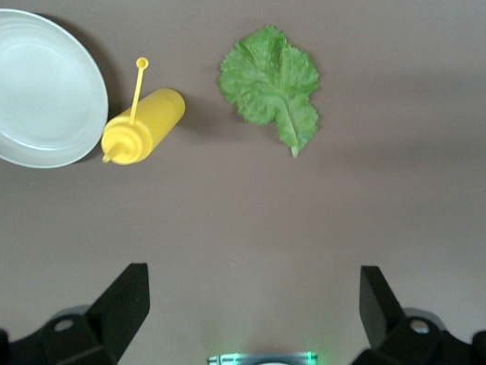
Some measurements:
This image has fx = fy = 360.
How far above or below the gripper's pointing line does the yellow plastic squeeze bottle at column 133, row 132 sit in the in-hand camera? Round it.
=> 2 inches up
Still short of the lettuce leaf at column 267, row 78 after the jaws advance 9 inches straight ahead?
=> yes
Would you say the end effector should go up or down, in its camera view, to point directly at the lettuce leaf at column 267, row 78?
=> up
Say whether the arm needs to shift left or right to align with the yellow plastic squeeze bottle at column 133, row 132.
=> left
